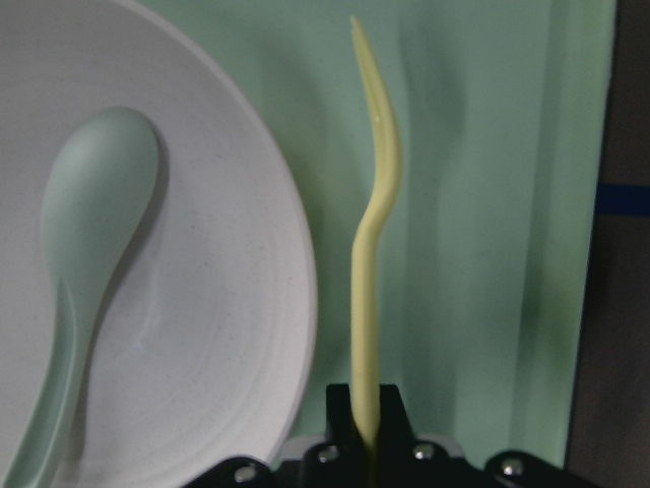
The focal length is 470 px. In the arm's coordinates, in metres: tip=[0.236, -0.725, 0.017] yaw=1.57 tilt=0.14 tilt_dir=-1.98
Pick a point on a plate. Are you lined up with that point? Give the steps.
Plate: at (201, 356)
Where the gripper would land: (363, 405)
Offset right in the image ≈ -0.058 m
Offset up in the image ≈ 0.018 m
Image right, in the arm's axes = (cos(yaw), sin(yaw)) = (cos(1.57), sin(1.57)) = (0.001, 1.000)
Image up, in the arm's axes = (-sin(yaw), cos(yaw)) = (-1.000, 0.001)
Move = offset right · image right + offset up · image up = -0.058 · (0.001, 1.000) + 0.018 · (-1.000, 0.001) = (-0.018, -0.058) m
Goal = tip + move = (0.236, -0.725) + (-0.018, -0.058) = (0.218, -0.783) m
Length of the move = √((-0.018)² + (-0.058)²) = 0.061 m
Lined up (within 0.02 m)? 0.061 ≥ 0.02, so no
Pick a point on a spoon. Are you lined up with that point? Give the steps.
Spoon: at (103, 178)
Where the gripper would land: (363, 405)
Offset right in the image ≈ -0.087 m
Offset up in the image ≈ 0.083 m
Image right, in the arm's axes = (cos(yaw), sin(yaw)) = (cos(1.57), sin(1.57)) = (0.001, 1.000)
Image up, in the arm's axes = (-sin(yaw), cos(yaw)) = (-1.000, 0.001)
Move = offset right · image right + offset up · image up = -0.087 · (0.001, 1.000) + 0.083 · (-1.000, 0.001) = (-0.083, -0.087) m
Goal = tip + move = (0.236, -0.725) + (-0.083, -0.087) = (0.153, -0.812) m
Length of the move = √((-0.083)² + (-0.087)²) = 0.120 m
Lined up (within 0.02 m)? 0.120 ≥ 0.02, so no
